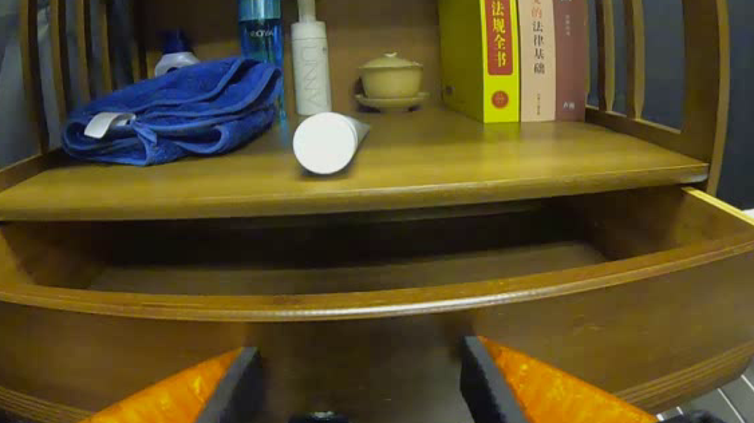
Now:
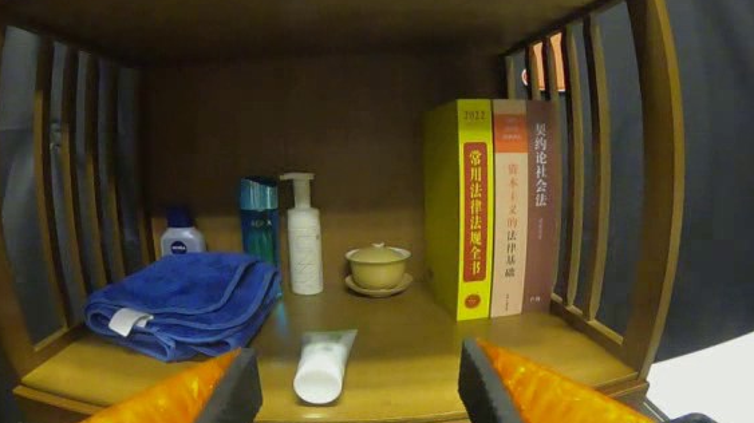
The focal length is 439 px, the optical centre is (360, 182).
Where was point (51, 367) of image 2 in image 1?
[17, 190]
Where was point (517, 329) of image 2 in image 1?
[552, 130]
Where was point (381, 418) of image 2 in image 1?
[403, 188]
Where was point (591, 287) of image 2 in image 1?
[632, 85]
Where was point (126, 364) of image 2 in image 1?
[100, 175]
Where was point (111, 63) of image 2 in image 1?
out of view
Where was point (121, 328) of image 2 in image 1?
[97, 131]
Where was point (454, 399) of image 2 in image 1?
[493, 170]
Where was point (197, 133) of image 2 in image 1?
out of view
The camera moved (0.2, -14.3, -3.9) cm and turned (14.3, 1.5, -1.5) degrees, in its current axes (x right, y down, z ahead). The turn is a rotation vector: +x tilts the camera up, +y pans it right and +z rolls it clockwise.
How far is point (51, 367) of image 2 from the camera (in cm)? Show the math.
In image 1: (17, 190)
Lens distortion: too large to triangulate
Depth by eye ≈ 32.6 cm
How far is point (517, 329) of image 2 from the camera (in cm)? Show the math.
In image 1: (552, 130)
Lens distortion: too large to triangulate
Depth by eye ≈ 44.9 cm
